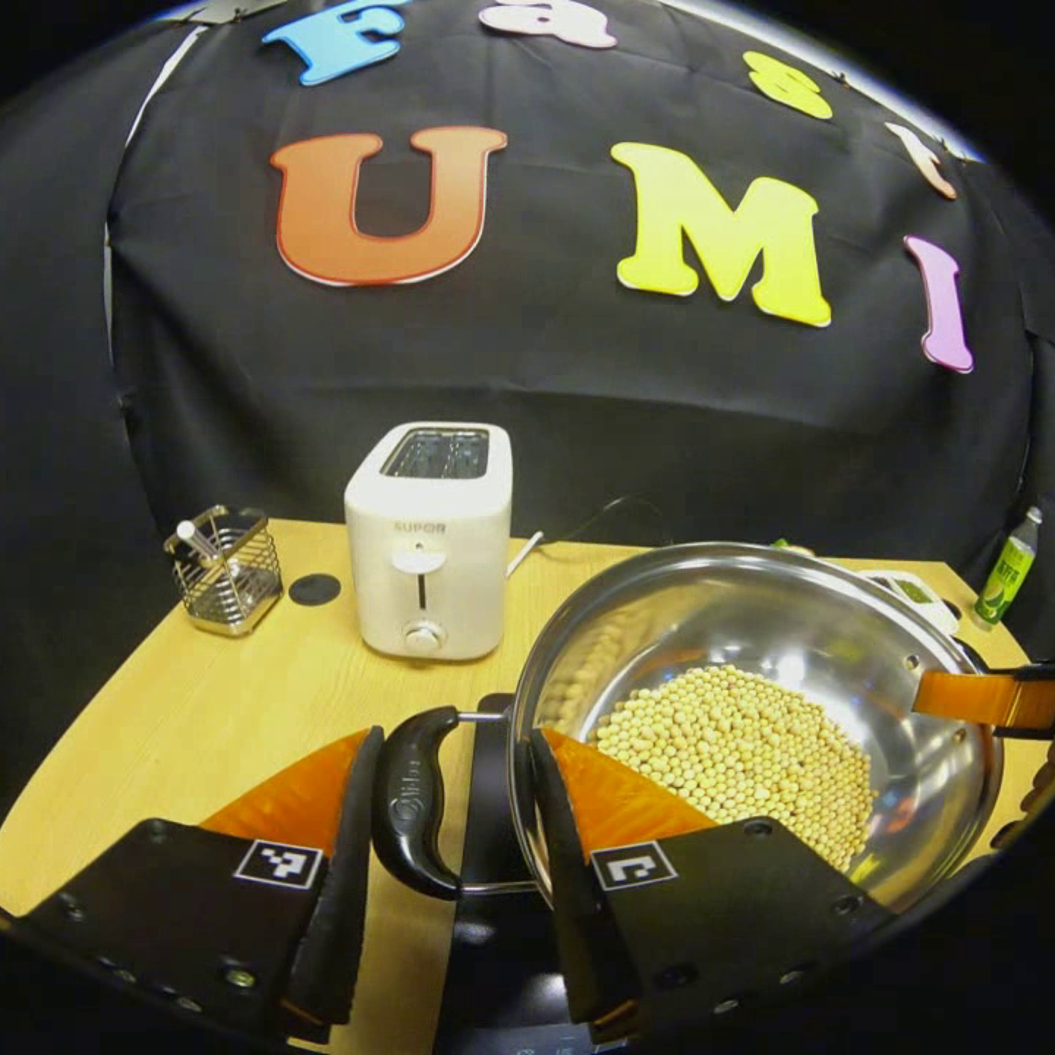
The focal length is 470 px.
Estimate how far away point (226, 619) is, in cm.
35.6
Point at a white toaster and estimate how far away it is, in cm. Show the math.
Location: (432, 481)
Edges: (349, 540), (507, 540)
Span in the image = 507 − 349 = 158 px
Real span ≈ 10.5 cm
Distance from the camera = focal length × real span / span in the image = 470 × 10.5 / 158 = 31.2 cm
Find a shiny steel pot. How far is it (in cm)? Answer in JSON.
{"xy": [764, 610], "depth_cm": 22.6}
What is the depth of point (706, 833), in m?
0.065
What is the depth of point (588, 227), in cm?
43.6
